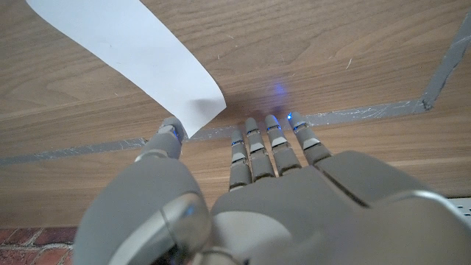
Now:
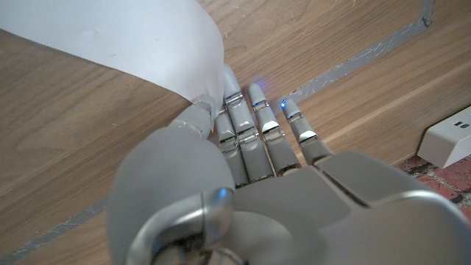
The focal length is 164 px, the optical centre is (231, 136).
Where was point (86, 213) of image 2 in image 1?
[87, 149]
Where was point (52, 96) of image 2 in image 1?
[75, 60]
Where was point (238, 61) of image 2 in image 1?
[225, 81]
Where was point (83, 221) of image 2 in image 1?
[84, 153]
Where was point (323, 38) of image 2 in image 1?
[310, 86]
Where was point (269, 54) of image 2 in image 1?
[255, 83]
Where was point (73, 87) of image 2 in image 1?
[90, 58]
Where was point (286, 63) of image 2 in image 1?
[270, 96]
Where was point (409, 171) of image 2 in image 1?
hidden
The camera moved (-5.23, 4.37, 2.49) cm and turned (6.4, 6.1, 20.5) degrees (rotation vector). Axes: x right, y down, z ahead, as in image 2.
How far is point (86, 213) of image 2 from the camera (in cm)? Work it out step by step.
Match in image 1: (87, 149)
Lens distortion: small, but non-square pixels can throw off triangulation
Depth by eye ≈ 21.9 cm
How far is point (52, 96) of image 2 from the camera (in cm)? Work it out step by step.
Match in image 1: (75, 60)
Lens distortion: small, but non-square pixels can throw off triangulation
Depth by eye ≈ 14.8 cm
